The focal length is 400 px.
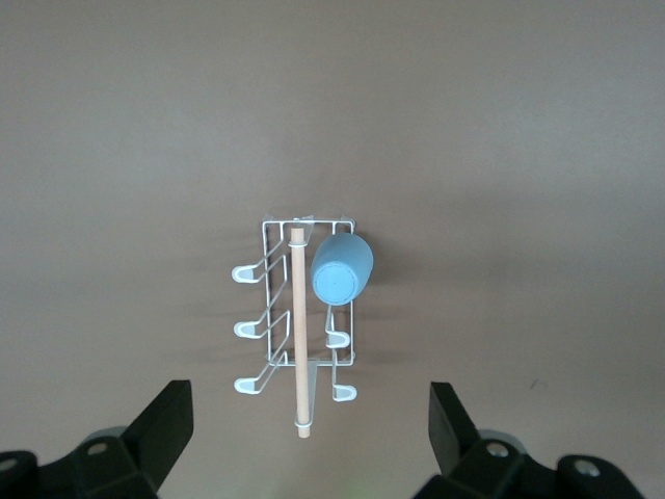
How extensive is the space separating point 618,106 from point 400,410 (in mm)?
560

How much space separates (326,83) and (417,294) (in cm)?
33.7

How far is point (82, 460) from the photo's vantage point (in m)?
0.10

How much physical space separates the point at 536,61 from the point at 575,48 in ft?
0.18

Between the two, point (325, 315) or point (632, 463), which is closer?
point (325, 315)

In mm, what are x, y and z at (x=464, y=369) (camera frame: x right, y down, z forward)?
(209, 187, 648)

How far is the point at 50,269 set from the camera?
619mm

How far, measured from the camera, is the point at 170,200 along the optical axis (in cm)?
59.7

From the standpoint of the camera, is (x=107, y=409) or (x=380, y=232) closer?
(x=380, y=232)

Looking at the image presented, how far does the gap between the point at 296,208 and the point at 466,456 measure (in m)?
0.51

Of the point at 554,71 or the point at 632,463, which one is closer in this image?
the point at 554,71

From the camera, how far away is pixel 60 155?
1.915 ft

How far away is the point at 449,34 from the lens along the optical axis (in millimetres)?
547

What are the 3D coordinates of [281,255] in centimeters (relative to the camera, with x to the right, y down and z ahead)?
(-8.3, 0.2, 60.9)

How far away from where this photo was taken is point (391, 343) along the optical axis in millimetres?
640

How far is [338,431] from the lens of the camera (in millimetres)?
673

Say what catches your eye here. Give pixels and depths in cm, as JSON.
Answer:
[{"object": "cup", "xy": [340, 267], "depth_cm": 44.8}]

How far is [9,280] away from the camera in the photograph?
0.62 m
